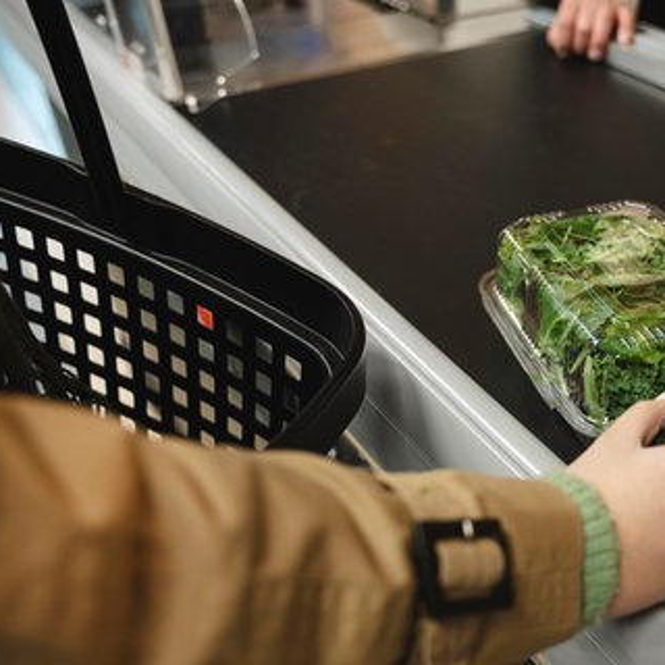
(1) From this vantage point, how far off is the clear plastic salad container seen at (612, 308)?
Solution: roughly 81.7 cm
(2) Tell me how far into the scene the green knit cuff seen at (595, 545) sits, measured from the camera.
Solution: roughly 71.4 cm
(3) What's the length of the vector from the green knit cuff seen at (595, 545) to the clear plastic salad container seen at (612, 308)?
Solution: roughly 15.9 cm
